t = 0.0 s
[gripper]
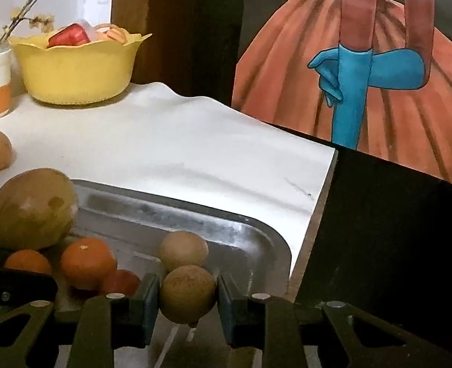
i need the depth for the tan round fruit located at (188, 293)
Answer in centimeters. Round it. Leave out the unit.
12
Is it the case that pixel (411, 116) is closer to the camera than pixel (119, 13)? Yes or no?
no
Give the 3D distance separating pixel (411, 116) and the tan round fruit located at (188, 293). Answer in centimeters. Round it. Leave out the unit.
71
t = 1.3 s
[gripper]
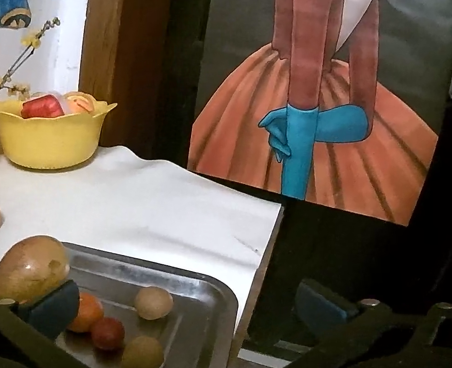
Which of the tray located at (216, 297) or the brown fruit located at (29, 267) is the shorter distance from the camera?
brown fruit
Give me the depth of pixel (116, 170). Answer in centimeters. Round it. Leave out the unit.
55
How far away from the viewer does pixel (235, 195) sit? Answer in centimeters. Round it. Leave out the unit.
55
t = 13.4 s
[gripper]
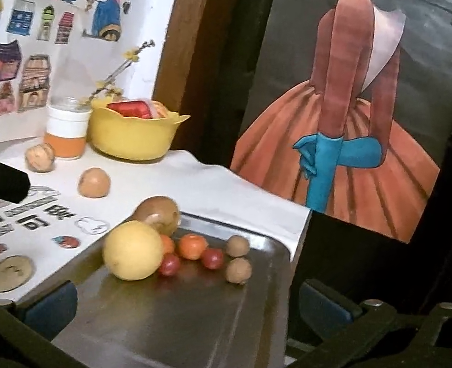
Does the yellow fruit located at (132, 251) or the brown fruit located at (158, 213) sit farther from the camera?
brown fruit
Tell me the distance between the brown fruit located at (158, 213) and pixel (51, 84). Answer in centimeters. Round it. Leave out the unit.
37
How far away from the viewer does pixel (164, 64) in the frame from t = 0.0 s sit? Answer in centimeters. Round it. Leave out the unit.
65
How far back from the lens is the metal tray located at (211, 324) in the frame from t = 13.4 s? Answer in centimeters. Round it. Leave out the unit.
28
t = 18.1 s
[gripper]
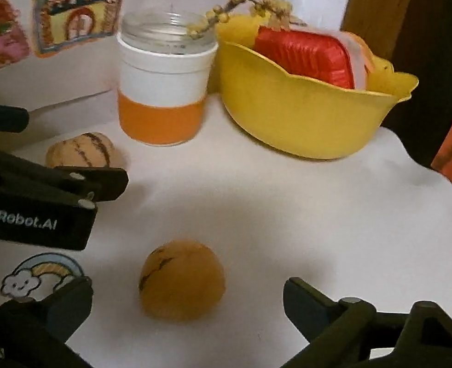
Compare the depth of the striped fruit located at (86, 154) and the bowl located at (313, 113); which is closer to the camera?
striped fruit
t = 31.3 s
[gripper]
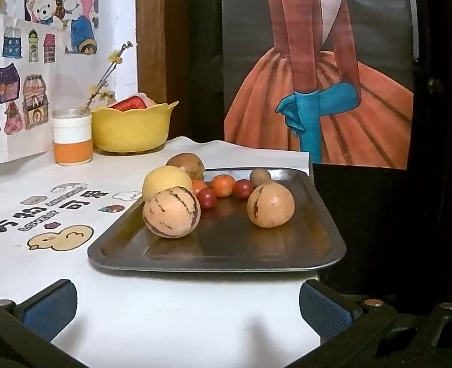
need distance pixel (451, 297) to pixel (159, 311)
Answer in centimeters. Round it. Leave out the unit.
95
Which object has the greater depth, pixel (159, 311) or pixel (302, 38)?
pixel (302, 38)
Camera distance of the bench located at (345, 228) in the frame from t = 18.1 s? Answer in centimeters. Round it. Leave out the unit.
28
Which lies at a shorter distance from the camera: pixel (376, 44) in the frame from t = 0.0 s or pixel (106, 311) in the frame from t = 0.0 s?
pixel (106, 311) in the frame from t = 0.0 s
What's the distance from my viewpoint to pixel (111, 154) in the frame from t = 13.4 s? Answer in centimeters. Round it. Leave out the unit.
65
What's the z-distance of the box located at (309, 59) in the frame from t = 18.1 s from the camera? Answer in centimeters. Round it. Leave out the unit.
28
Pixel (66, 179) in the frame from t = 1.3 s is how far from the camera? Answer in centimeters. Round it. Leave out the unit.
48
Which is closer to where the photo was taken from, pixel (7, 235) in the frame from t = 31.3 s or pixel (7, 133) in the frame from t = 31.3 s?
pixel (7, 235) in the frame from t = 31.3 s
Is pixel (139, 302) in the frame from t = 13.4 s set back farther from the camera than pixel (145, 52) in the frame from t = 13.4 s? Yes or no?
no
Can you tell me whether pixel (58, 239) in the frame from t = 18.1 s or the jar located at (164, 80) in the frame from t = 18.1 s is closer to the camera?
pixel (58, 239) in the frame from t = 18.1 s
